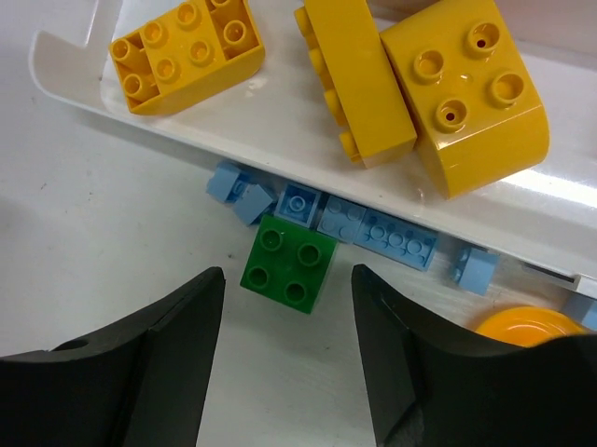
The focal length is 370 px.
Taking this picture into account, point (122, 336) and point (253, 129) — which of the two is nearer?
point (122, 336)

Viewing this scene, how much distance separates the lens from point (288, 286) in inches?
5.69

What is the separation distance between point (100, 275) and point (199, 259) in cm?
5.6

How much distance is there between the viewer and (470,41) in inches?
4.09

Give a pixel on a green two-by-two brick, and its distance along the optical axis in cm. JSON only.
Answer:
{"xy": [290, 265], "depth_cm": 14.5}

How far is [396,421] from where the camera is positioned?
0.273 feet

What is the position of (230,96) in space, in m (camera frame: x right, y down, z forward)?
(-0.031, -0.058, 0.164)

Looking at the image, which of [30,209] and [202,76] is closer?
[202,76]

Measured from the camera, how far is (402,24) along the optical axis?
11.6 cm

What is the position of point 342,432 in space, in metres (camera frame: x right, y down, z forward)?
(0.019, 0.093, 0.164)

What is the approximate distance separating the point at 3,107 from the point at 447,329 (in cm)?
23.8

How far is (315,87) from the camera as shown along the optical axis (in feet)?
0.511

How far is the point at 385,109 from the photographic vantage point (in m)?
0.119

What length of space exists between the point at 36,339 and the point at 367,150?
200 mm

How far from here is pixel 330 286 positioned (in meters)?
0.162

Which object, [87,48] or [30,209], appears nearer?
[87,48]

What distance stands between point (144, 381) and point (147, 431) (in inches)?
0.46

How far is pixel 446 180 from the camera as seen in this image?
0.114m
